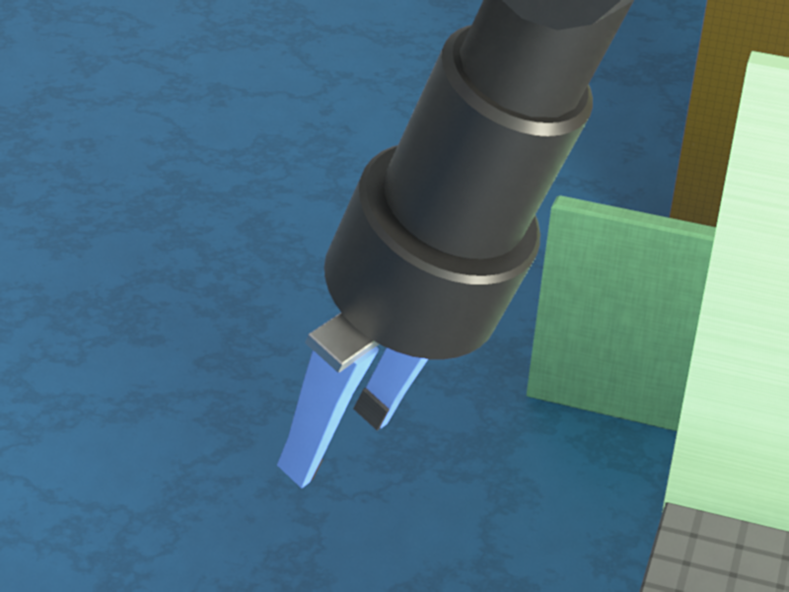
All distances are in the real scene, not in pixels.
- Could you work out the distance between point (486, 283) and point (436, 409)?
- About 1.72 m
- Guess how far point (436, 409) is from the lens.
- About 2.36 m
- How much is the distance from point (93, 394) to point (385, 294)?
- About 1.73 m
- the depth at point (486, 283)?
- About 0.65 m
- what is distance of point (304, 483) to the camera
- About 0.75 m
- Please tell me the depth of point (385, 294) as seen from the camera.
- About 0.66 m
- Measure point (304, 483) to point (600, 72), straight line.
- About 2.67 m
